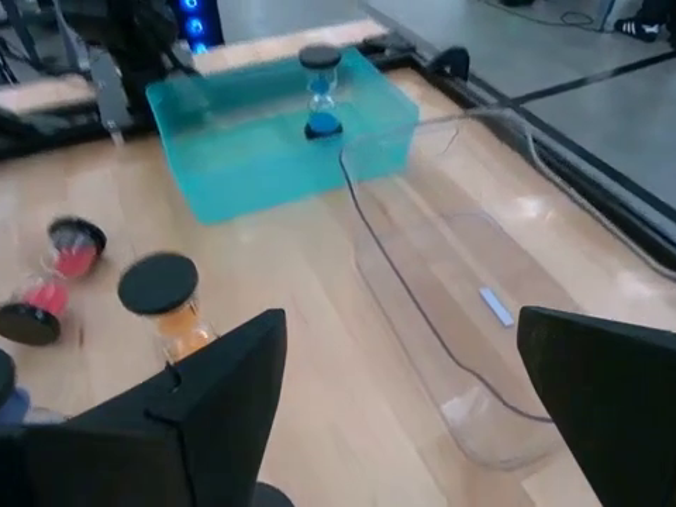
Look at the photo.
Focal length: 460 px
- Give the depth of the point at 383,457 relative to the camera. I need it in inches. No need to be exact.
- 12 in
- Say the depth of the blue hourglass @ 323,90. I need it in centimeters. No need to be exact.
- 51 cm
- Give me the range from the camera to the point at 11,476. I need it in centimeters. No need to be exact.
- 4 cm
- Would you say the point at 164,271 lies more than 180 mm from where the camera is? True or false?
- true
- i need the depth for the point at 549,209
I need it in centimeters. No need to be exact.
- 46 cm
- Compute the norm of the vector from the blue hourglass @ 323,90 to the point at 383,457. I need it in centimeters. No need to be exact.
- 38 cm
